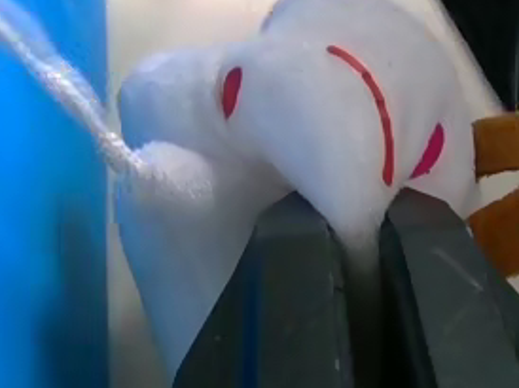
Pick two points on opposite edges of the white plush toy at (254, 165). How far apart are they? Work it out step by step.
Actual size ≈ 5.3 cm
Edge pixels: (122, 236), (450, 63)
Apparent size = √((450 - 122)² + (236 - 63)²) = 371 px
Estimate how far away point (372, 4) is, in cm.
10.7
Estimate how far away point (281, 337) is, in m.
0.063
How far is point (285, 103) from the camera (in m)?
0.087
